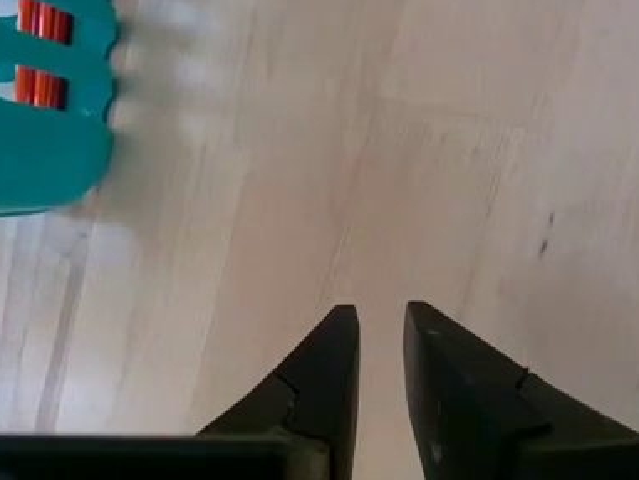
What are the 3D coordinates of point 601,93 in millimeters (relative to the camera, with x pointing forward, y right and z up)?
(127, 66, 34)

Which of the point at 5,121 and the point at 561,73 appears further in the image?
the point at 5,121

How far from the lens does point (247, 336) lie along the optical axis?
198mm

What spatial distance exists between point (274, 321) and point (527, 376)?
0.125 meters

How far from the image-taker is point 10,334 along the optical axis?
31.8 centimetres

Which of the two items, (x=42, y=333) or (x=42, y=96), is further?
(x=42, y=333)

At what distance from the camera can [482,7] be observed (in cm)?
14.5

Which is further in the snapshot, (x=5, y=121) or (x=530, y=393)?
(x=5, y=121)

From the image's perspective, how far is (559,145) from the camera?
0.133 m

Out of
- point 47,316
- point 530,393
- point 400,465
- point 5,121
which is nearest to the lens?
point 530,393

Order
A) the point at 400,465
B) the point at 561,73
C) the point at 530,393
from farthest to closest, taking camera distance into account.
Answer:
1. the point at 400,465
2. the point at 561,73
3. the point at 530,393

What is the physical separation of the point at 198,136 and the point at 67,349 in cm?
14.2

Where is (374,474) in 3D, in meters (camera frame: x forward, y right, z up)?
(0.164, 0.017, -0.071)

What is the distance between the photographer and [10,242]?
1.048 feet

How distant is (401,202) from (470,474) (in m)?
0.100

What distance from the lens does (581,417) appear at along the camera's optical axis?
0.203 feet

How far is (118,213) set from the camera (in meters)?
0.250

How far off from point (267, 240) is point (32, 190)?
0.344 feet

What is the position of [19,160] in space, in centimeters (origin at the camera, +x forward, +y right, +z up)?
(20.9, -11.6, 3.1)

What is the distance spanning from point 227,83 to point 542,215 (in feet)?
0.416

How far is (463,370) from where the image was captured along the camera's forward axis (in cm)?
7.5

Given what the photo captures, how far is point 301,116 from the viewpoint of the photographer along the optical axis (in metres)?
0.183

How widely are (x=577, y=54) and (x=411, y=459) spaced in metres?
0.117
